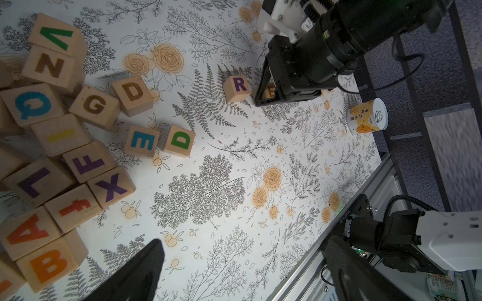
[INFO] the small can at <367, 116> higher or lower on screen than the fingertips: Higher.
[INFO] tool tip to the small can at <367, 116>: 0.446m.
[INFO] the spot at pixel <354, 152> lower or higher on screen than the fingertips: Higher.
